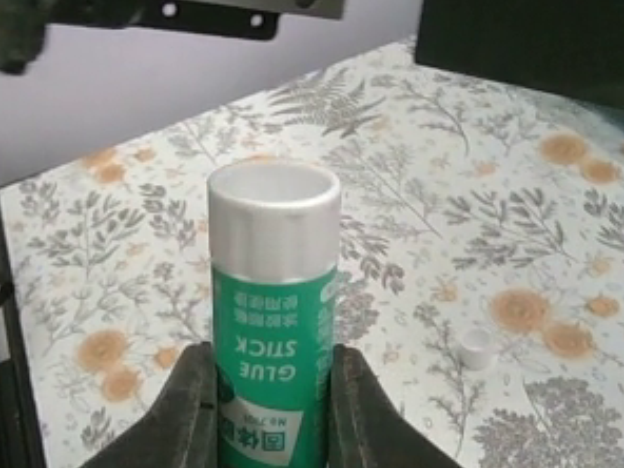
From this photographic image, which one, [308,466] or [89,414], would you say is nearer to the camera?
[308,466]

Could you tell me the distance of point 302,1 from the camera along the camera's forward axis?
0.181m

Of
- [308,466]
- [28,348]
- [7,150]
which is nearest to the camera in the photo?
[308,466]

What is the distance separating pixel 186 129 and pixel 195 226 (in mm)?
149

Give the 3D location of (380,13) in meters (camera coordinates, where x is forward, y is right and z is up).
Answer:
(0.883, 0.072, 0.232)

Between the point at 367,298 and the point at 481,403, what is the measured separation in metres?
0.122

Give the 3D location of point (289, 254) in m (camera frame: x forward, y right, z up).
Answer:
(0.117, -0.003, -0.003)

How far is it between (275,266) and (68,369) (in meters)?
0.524

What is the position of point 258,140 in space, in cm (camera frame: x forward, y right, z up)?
(77.6, -5.0, 8.7)

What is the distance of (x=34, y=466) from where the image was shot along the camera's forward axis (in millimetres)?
544

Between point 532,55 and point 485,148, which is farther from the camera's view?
point 485,148

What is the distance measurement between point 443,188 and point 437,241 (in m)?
0.063

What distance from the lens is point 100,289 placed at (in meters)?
0.659

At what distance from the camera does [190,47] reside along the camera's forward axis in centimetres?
83.9

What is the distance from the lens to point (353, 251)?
64.4cm

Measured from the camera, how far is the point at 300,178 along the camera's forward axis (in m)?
0.121

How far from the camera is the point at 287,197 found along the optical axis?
11.6 cm

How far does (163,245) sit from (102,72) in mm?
229

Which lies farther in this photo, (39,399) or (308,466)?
(39,399)

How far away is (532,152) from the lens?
69.6cm

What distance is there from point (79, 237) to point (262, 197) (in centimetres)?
63.0

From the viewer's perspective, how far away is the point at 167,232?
0.699m

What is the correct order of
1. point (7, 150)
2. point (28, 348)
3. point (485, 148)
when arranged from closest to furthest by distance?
point (28, 348), point (485, 148), point (7, 150)
